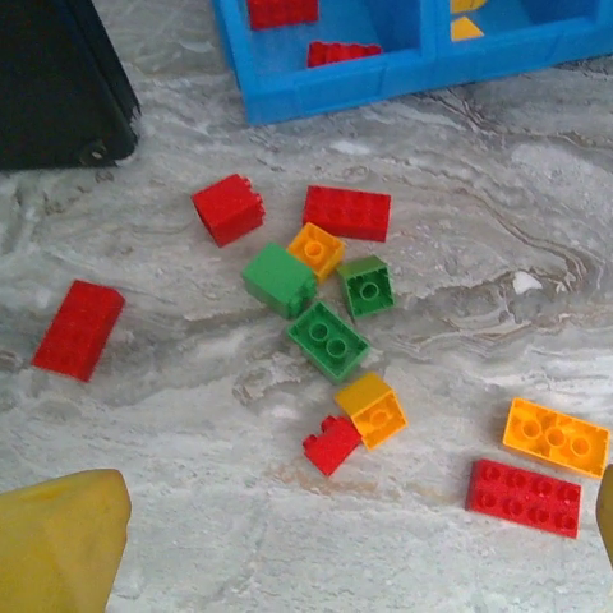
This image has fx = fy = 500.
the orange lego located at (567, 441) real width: 0.03 m
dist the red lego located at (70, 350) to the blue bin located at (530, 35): 0.42 m
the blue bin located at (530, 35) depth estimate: 0.40 m
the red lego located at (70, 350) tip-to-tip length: 0.06 m
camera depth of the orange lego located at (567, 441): 0.32 m
